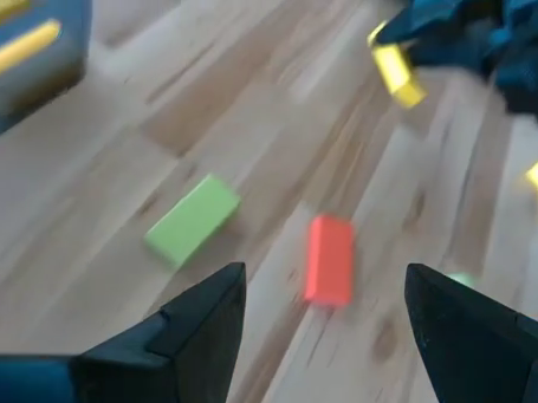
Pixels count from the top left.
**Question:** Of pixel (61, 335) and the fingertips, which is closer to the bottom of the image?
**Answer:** Pixel (61, 335)

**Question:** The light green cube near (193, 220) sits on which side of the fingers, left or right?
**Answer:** Left

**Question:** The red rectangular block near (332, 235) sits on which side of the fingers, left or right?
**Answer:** Right

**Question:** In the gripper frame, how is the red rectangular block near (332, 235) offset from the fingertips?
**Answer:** 0.6 inches right; 2.1 inches down; 6.4 inches forward

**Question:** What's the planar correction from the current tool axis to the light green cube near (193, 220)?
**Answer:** 3.0 inches left; 1.2 inches down

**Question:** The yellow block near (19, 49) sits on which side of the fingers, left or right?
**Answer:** Left

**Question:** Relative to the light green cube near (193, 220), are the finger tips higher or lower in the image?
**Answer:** Lower

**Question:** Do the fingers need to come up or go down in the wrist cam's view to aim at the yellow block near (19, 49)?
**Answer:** Up

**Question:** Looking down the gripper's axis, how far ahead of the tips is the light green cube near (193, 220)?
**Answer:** About 5.2 inches

